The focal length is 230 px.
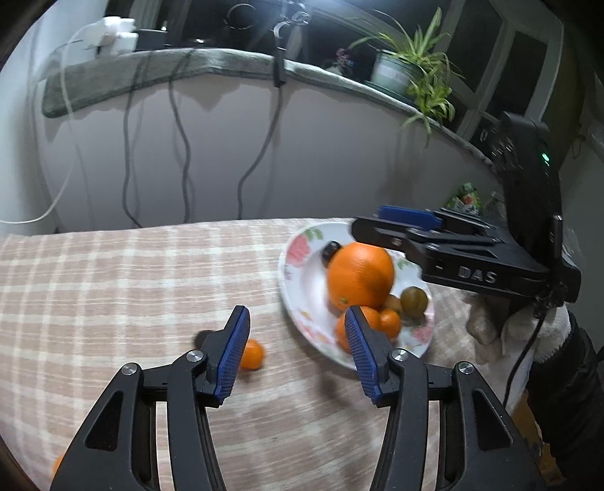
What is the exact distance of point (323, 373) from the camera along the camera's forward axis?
7.11 inches

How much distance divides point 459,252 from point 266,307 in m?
0.166

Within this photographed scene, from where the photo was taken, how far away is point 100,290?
0.523 ft

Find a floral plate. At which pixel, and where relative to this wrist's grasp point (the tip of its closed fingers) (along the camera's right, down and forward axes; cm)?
[302, 298], offset (0.5, 0.7, 7.3)

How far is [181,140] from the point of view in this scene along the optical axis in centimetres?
32.5

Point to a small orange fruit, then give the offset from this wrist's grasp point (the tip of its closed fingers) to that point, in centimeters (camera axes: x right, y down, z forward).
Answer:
(251, 354), offset (-3.4, 4.2, 2.9)

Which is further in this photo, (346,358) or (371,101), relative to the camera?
(371,101)

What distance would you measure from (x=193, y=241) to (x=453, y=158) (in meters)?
0.740

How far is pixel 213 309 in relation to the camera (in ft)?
0.632

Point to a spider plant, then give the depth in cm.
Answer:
(415, 75), 36.7 cm

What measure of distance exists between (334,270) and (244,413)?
5.62 inches

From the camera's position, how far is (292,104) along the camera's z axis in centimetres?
34.2

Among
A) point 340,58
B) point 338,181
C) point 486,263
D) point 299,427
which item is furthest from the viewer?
point 340,58

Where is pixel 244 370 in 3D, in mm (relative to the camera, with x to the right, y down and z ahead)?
(-43, 96, 165)

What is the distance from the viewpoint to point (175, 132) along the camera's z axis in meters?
0.309

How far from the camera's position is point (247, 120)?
0.341 metres

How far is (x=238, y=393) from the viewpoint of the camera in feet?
0.492

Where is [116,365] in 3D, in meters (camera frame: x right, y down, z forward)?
(-0.145, 0.092, 0.126)

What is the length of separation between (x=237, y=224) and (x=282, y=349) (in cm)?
15.9

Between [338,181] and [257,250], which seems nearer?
[257,250]
